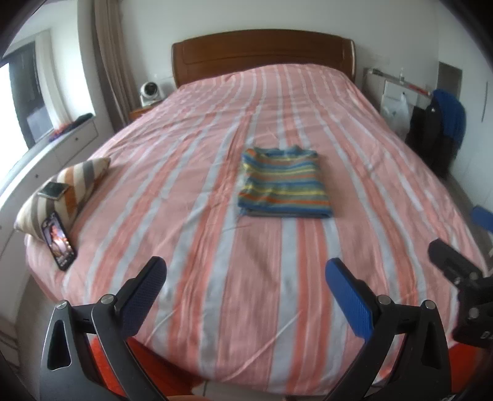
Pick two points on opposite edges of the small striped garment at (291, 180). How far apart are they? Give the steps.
Real size ≈ 16.6 cm
Edges: (245, 179), (321, 182)
Size in the image = sqrt((321 - 245)^2 + (182 - 179)^2) = 76 px
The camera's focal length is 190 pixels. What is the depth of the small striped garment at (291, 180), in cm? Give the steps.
Distance from the camera = focal length * real size / size in the image = 190 * 16.6 / 76 = 41.5 cm
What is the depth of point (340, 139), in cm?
58.9
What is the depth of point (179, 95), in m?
1.302
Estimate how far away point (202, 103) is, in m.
1.013
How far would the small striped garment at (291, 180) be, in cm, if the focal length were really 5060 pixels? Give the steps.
Distance from the camera = focal length * real size / size in the image = 5060 * 16.6 / 76 = 1105.2 cm
